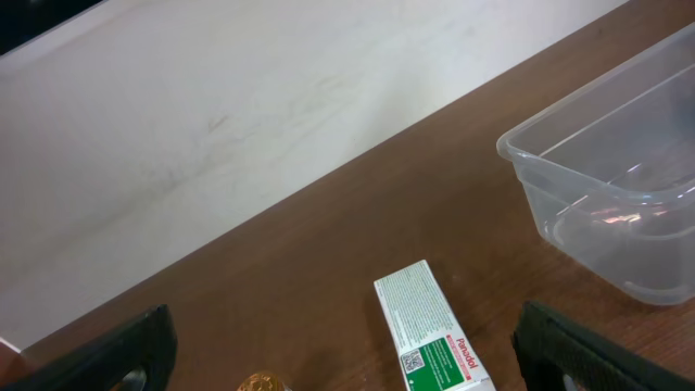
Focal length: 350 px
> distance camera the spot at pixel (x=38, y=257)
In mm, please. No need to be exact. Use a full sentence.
The range from the camera to the spot at pixel (x=38, y=257) is 580 mm.
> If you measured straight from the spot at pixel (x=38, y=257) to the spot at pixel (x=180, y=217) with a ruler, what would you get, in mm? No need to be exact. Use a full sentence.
The spot at pixel (x=38, y=257) and the spot at pixel (x=180, y=217) are 235 mm apart.
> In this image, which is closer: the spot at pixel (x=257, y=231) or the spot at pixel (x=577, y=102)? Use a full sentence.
Of the two, the spot at pixel (x=257, y=231) and the spot at pixel (x=577, y=102), the one nearest the camera is the spot at pixel (x=577, y=102).
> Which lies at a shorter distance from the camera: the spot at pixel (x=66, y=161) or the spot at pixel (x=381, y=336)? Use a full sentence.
Checking the spot at pixel (x=66, y=161) against the spot at pixel (x=381, y=336), the one with less depth is the spot at pixel (x=381, y=336).
